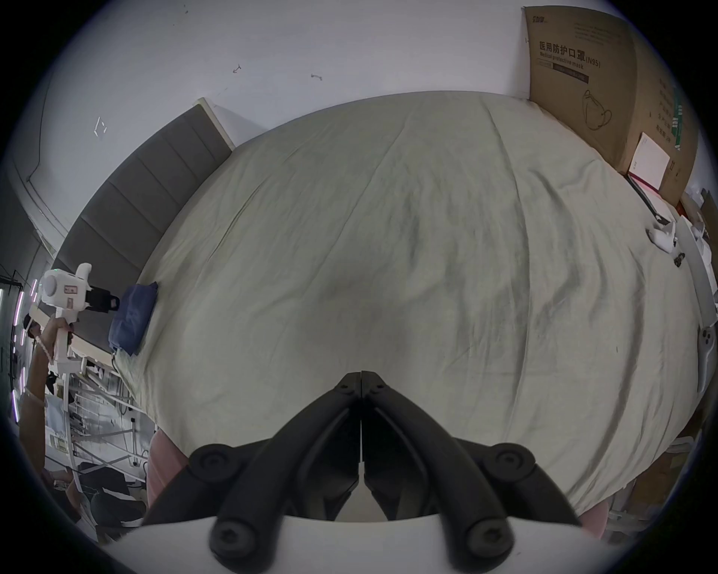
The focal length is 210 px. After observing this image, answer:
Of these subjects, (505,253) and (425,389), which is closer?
(425,389)

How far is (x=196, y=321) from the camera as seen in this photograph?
0.848ft

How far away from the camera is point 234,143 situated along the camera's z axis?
86.0cm

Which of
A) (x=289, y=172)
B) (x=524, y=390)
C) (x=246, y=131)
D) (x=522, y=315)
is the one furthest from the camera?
(x=246, y=131)

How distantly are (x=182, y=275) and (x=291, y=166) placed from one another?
13.09 inches

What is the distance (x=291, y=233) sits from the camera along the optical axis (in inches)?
11.29

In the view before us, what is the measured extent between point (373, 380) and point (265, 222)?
12.47 inches

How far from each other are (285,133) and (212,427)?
2.859ft

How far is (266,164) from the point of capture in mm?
481

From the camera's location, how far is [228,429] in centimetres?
16.9

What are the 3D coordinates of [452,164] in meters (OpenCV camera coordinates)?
(0.145, -0.191, 0.275)

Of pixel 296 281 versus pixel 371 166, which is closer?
pixel 296 281

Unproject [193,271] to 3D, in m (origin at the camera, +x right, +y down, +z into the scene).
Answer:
(-0.316, -0.030, 0.325)

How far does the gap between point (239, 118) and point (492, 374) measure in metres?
1.313

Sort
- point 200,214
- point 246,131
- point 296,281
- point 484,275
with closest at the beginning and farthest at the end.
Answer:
point 484,275
point 296,281
point 200,214
point 246,131

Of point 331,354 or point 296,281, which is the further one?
point 296,281

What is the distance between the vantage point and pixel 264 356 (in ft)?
0.666

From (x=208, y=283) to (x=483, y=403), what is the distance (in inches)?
15.40

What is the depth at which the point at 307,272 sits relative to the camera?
242 millimetres

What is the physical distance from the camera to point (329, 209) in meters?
0.290

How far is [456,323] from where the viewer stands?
0.555ft

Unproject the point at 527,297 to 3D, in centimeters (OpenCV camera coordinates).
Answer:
(15.8, 1.0, 15.8)

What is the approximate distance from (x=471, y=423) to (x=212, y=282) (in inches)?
14.80
